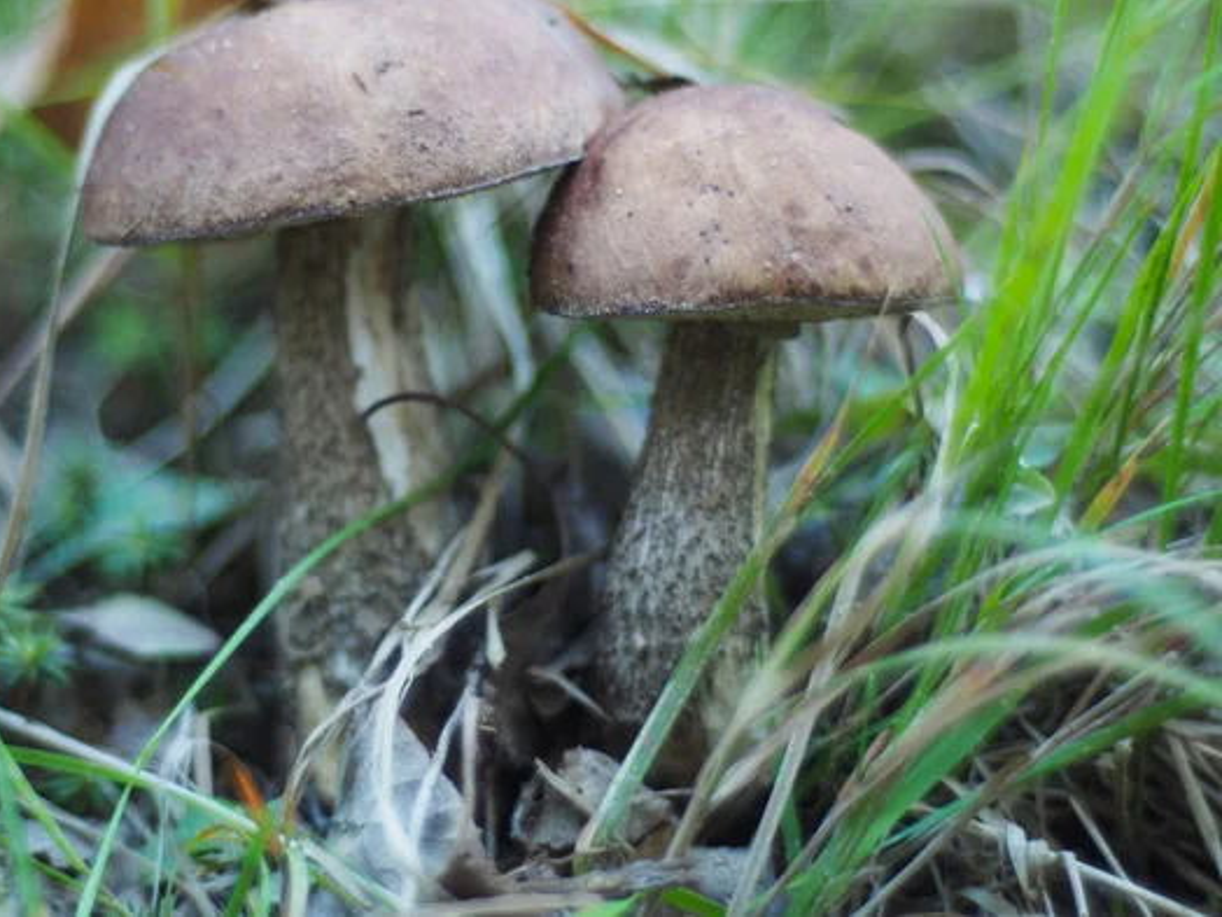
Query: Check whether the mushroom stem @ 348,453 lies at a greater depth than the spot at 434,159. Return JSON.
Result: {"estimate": true}
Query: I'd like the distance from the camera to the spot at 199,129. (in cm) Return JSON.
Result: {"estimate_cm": 21.0}
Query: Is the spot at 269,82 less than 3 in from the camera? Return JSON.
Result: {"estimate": false}
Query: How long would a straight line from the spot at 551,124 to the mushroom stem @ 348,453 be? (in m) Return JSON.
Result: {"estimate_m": 0.072}
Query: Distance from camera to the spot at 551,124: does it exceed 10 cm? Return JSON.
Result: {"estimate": true}
